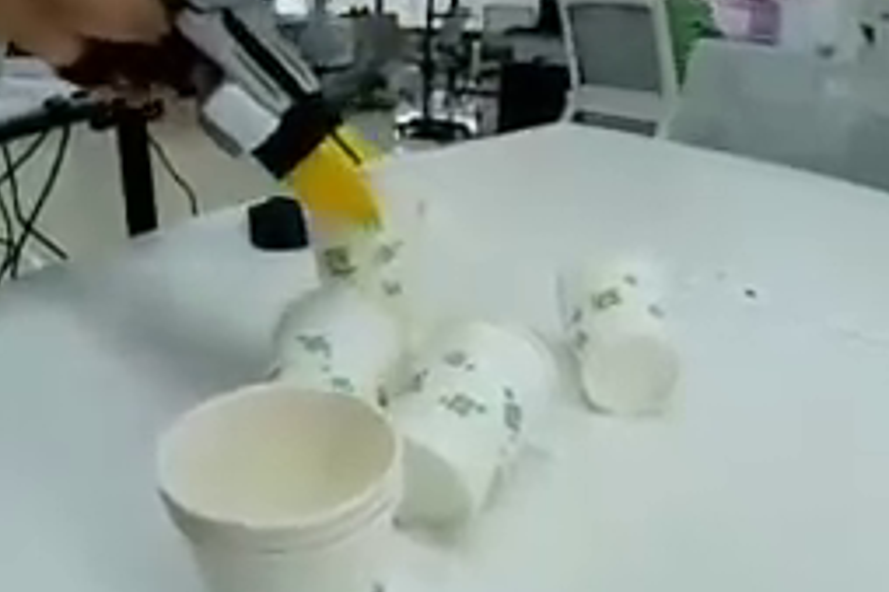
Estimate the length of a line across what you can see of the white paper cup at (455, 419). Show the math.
True size ≈ 5.5 cm
Endpoints: (404, 385), (512, 457)
Apparent size = √((512 − 404)² + (457 − 385)²) = 130 px
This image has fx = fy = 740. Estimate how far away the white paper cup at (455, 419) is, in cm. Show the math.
Distance from the camera = focal length × true size ÷ apparent size = 740 × 5.5 ÷ 130 = 31.3 cm
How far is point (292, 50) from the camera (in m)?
0.354
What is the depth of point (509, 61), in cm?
461.7
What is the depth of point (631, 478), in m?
0.354
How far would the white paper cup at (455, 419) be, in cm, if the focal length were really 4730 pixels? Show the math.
Distance from the camera = focal length × true size ÷ apparent size = 4730 × 5.5 ÷ 130 = 200.1 cm
